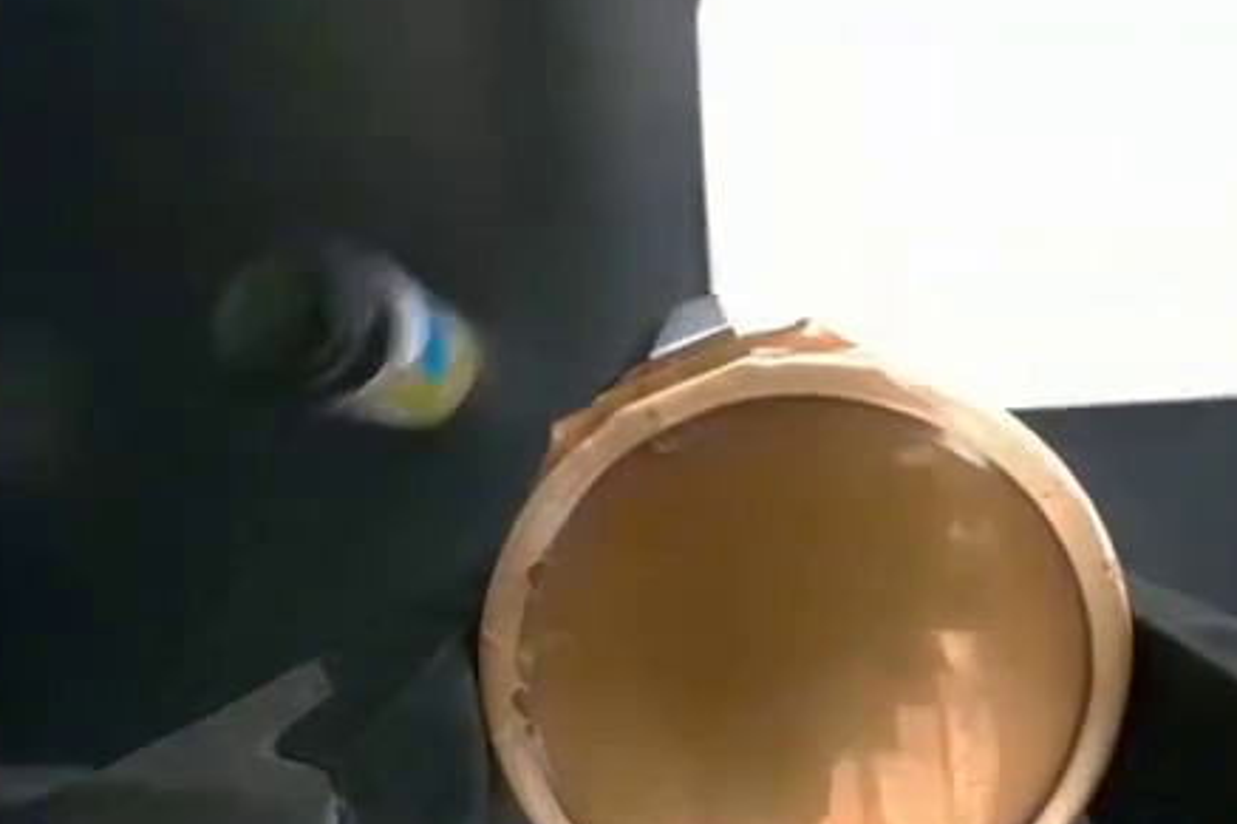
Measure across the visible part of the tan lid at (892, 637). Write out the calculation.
True span ≈ 5.6 cm
Endpoints: (485, 637), (1128, 637)
Span in pixels = 1128 - 485 = 643 px
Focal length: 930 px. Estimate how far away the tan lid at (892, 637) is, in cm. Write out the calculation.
Depth = focal length · true span / span in pixels = 930 · 5.6 / 643 = 8.1 cm
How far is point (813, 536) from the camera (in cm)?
7.9
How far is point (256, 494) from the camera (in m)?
0.339
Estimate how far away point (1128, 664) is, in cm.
8.3
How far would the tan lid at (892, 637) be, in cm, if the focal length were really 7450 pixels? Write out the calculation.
Depth = focal length · true span / span in pixels = 7450 · 5.6 / 643 = 64.9 cm
